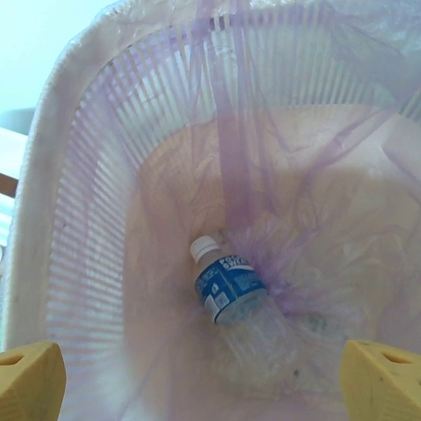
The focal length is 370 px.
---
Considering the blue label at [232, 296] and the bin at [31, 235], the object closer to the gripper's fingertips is the bin.
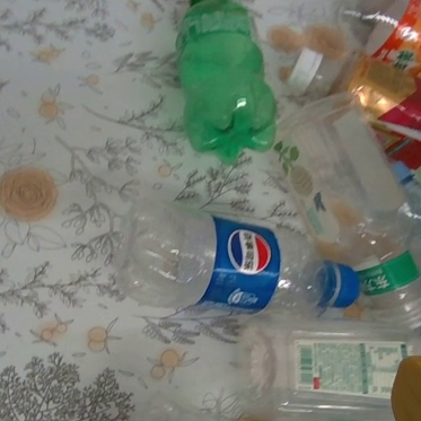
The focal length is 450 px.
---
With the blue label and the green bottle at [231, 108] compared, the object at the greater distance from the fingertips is the green bottle.
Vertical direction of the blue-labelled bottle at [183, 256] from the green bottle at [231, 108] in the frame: down
